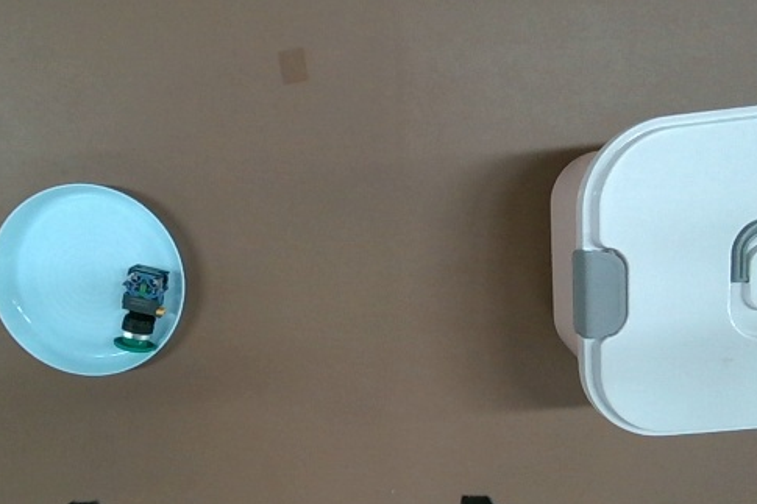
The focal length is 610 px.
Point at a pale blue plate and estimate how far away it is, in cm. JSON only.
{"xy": [66, 248], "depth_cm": 57.6}
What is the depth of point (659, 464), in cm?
61.7
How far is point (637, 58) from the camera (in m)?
0.540
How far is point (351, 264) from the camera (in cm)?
57.9
